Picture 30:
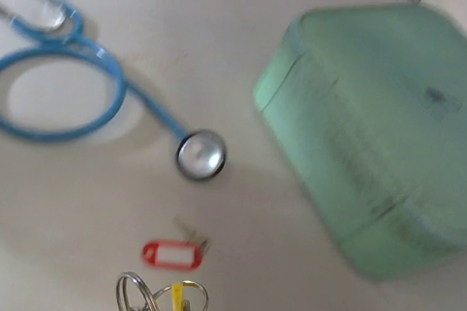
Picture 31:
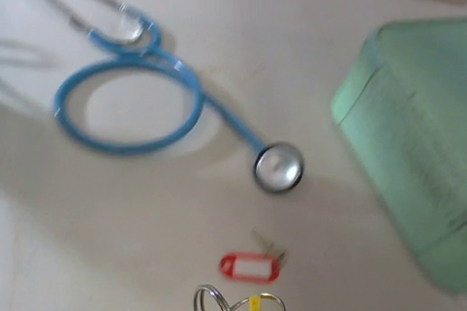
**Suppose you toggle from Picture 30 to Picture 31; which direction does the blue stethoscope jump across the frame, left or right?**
right

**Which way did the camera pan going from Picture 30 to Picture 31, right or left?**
left

